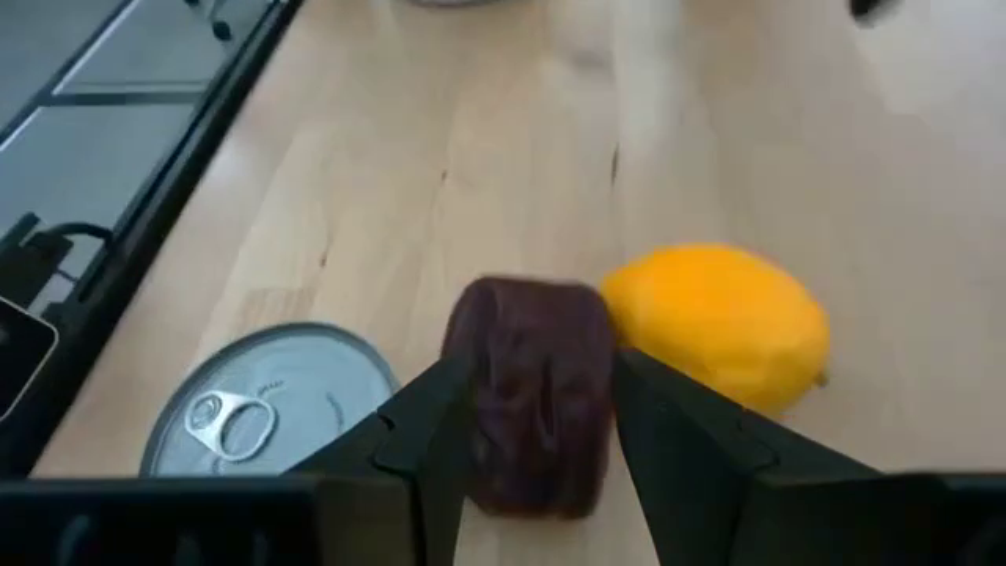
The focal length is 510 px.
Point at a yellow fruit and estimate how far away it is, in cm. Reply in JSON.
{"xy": [714, 312], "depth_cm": 15.9}
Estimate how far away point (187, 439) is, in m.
0.144
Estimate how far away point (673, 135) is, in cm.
27.0
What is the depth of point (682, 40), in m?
0.317
